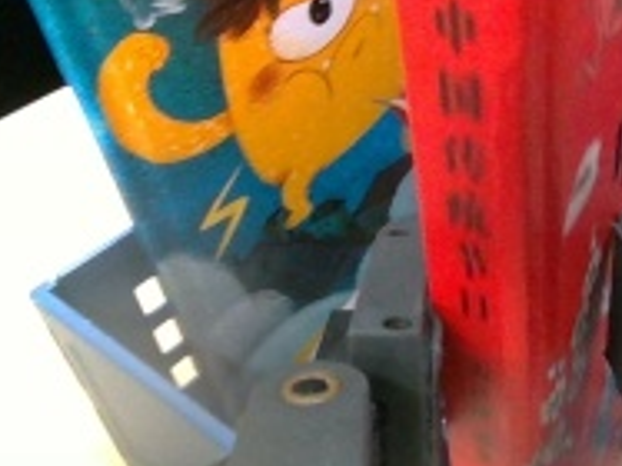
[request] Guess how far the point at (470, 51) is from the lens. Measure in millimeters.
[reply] Roughly 61 mm
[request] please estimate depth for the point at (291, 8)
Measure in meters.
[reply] Roughly 0.208 m
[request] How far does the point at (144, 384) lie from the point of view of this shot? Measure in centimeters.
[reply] Roughly 17.4 cm
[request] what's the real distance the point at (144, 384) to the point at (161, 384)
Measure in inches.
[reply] Roughly 0.2 in
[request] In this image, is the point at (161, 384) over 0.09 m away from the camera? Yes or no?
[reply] Yes
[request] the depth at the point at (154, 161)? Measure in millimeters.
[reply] Roughly 201 mm
